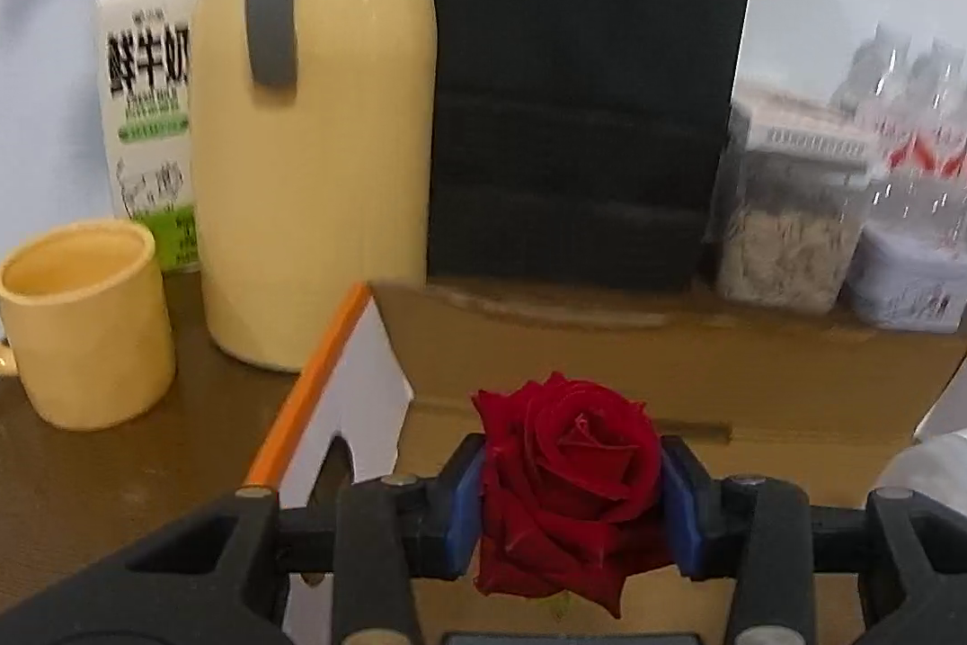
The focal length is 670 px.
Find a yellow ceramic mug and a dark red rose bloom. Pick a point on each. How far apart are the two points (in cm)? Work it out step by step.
Yellow ceramic mug: pixel (77, 323), depth ≈ 25.0 cm
Dark red rose bloom: pixel (567, 477), depth ≈ 12.6 cm
Gap across the image ≈ 23.2 cm
Depth gap = 25.0 − 12.6 = 12.4 cm
Distance = √(gap across the image² + depth gap²) = √(23.2² + 12.4²) = 26.3 cm
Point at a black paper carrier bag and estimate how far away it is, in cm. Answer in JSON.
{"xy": [581, 62], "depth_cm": 42.8}
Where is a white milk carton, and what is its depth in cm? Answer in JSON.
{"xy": [146, 107], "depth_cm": 36.2}
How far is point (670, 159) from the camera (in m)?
0.450
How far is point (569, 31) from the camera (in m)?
0.419
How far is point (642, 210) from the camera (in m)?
0.468
